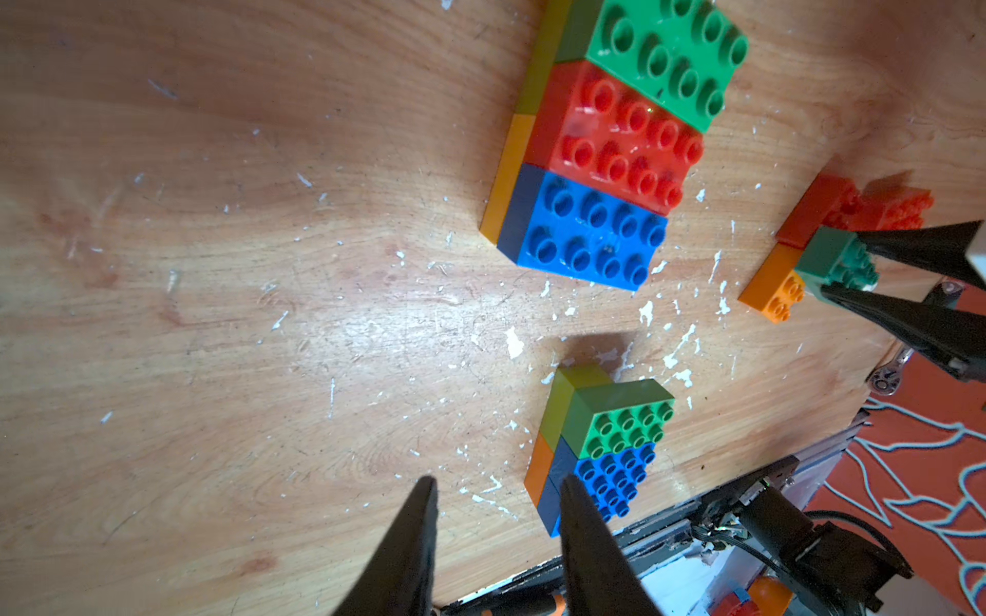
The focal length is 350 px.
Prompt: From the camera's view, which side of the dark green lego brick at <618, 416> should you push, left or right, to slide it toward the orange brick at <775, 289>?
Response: left

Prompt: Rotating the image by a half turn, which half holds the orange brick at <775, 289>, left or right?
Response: left

